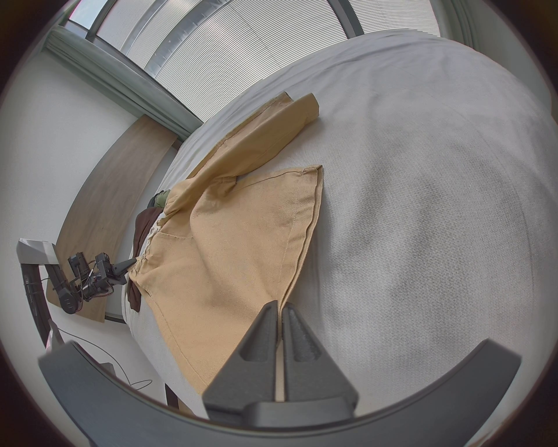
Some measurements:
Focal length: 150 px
1. I want to know how far the spot at pixel column 382, row 150 is from the camera.
1) 27 cm
2) 57 cm
3) 13 cm
4) 120 cm
3
2. What's the depth of the spot at pixel column 380, row 331 in this frame?
1) 13 cm
2) 8 cm
2
3. The spot at pixel column 350, row 145 and the spot at pixel column 382, row 150: distance? Measure in centimeters. Roughly is fine.
4 cm.
4. What depth would a depth sensor at the camera report for the spot at pixel column 344, row 254?
1) 12 cm
2) 23 cm
3) 6 cm
4) 44 cm
1
